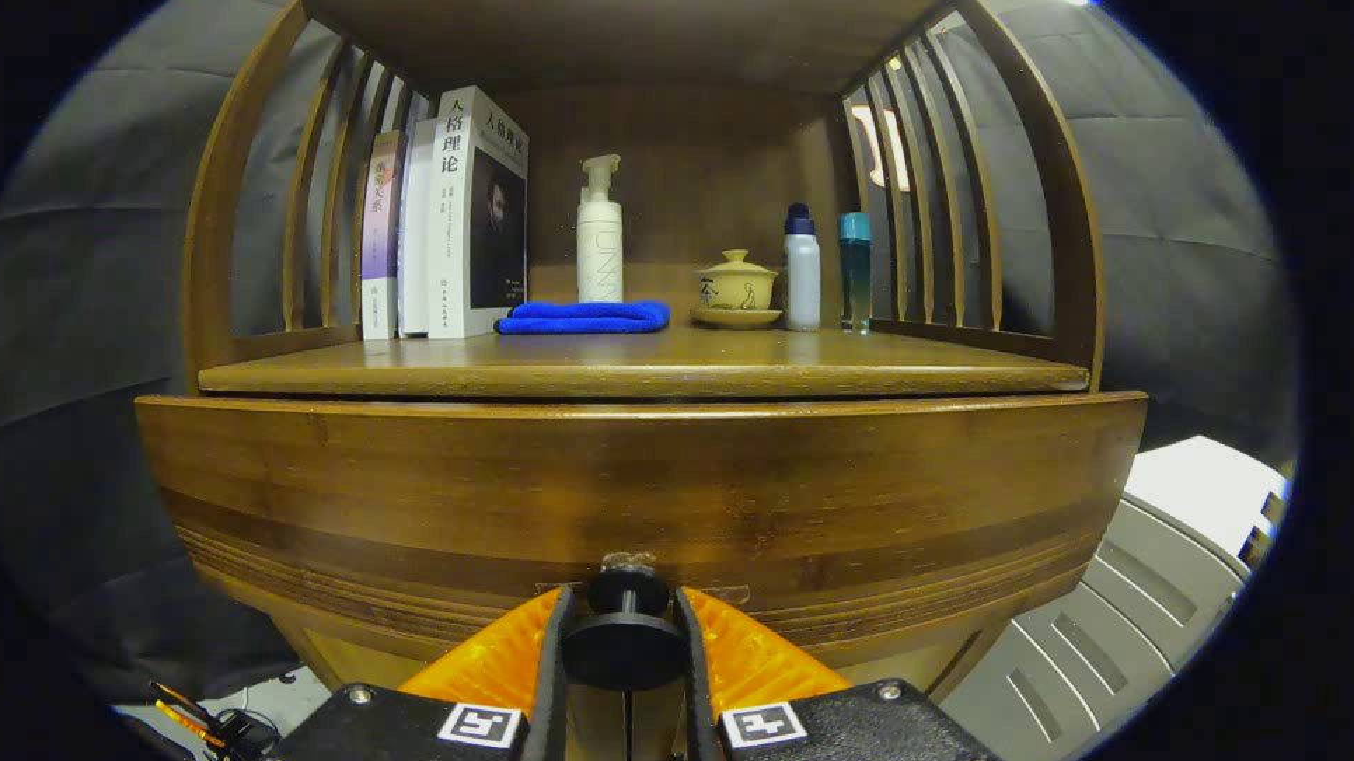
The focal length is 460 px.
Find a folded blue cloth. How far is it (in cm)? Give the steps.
Position in the image: (585, 317)
Endpoints: (505, 318), (669, 318)
Size in pixels = 669 − 505 = 164 px
Actual size ≈ 14.0 cm
Depth = focal length × actual size ÷ size in pixels = 460 × 14.0 ÷ 164 = 39.3 cm
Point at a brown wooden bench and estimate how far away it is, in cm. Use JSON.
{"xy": [638, 367], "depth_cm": 17.8}
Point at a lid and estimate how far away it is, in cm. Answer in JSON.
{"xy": [736, 264], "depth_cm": 40.5}
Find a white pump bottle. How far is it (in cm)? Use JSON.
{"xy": [599, 234], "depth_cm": 40.0}
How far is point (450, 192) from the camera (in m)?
0.323
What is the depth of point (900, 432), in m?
0.132
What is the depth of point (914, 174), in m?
0.317
